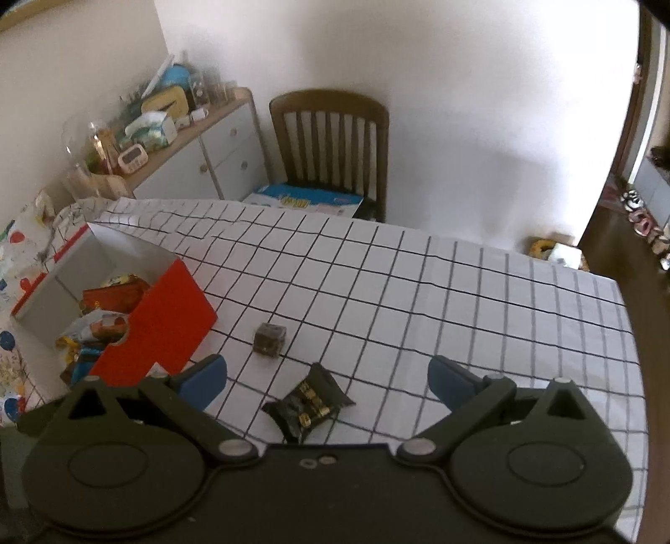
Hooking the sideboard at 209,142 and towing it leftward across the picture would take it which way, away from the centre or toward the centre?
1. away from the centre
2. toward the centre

1. away from the centre

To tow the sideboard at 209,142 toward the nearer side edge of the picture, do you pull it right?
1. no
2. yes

1. no

